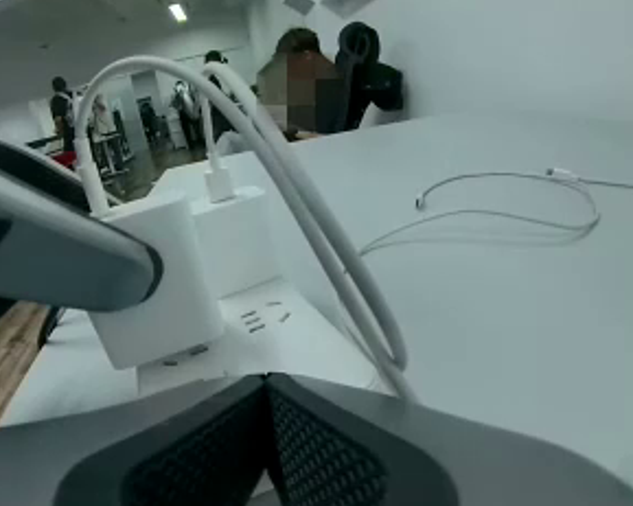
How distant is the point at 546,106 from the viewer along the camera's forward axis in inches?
35.04

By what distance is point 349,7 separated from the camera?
2011 millimetres

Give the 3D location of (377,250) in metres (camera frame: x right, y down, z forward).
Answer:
(0.051, -0.001, 0.272)

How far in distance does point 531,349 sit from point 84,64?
229.24 inches

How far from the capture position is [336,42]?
2.250m

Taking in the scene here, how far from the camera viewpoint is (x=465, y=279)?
8.65 inches

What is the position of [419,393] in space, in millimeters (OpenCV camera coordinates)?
(49, 67, 151)

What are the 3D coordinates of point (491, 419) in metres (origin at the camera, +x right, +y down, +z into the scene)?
(0.077, 0.073, 0.132)

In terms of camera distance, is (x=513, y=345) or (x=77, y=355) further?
(x=77, y=355)

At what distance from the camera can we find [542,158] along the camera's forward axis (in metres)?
0.424

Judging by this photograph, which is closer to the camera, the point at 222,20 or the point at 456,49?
the point at 456,49

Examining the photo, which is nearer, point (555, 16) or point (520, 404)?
point (520, 404)

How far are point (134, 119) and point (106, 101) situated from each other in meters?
0.523

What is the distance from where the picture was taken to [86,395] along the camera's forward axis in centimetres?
16.1

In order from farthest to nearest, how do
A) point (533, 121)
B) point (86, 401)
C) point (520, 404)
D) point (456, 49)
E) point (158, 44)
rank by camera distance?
point (158, 44) > point (456, 49) > point (533, 121) > point (86, 401) > point (520, 404)

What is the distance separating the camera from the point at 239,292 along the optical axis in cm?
19.2

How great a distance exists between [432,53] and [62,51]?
5.318 metres

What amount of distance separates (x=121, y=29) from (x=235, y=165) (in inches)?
200.19

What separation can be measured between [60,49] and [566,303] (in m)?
6.038

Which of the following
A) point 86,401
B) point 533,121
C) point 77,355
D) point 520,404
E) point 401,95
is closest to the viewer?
point 520,404

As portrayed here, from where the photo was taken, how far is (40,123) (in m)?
3.886

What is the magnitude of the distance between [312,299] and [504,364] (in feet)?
0.416

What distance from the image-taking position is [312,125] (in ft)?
5.231
